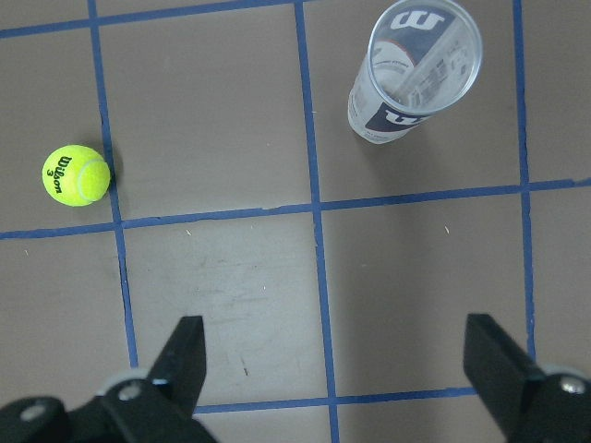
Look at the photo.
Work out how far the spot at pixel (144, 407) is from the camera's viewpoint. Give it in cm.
9.4
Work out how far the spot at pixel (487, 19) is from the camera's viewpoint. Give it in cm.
47.4
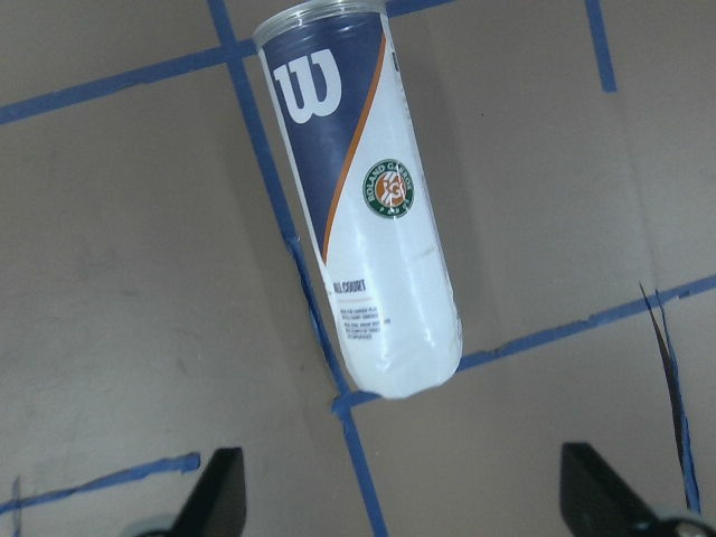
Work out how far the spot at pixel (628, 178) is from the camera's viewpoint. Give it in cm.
36.2
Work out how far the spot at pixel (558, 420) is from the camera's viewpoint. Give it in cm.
38.0
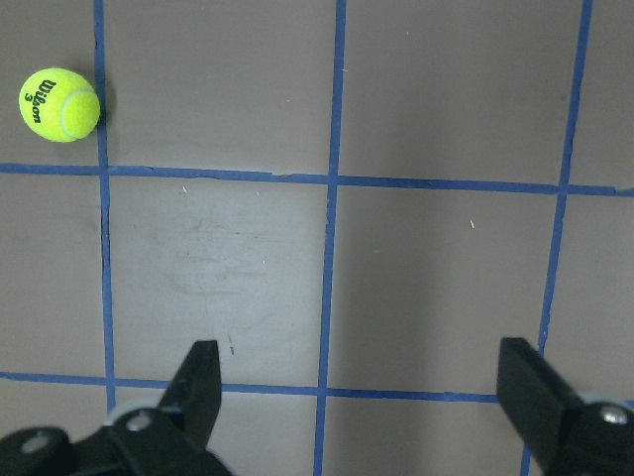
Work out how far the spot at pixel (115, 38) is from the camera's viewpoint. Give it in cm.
45.5
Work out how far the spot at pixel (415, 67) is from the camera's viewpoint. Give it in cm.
45.8
